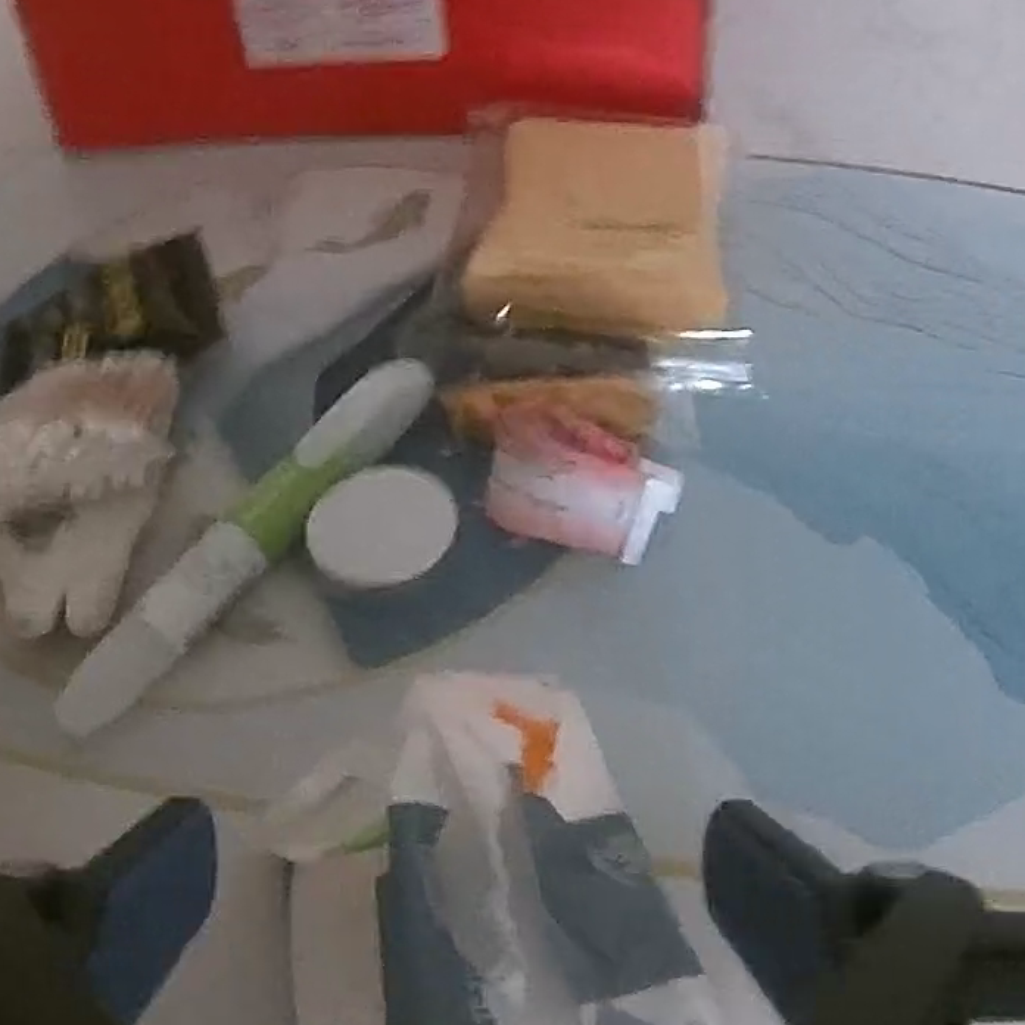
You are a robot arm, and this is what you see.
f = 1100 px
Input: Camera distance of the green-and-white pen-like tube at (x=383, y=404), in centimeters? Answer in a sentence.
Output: The range from the camera to the green-and-white pen-like tube at (x=383, y=404) is 30.0 centimeters.
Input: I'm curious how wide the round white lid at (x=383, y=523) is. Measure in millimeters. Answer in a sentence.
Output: The round white lid at (x=383, y=523) has a width of 39 millimeters.
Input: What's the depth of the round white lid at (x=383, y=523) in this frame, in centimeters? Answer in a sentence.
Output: In this image, the depth of the round white lid at (x=383, y=523) is roughly 28.1 centimeters.
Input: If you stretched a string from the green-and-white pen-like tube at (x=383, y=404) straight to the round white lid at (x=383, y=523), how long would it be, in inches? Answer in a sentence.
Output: Measured point to point, the green-and-white pen-like tube at (x=383, y=404) and the round white lid at (x=383, y=523) are 1.5 inches apart.
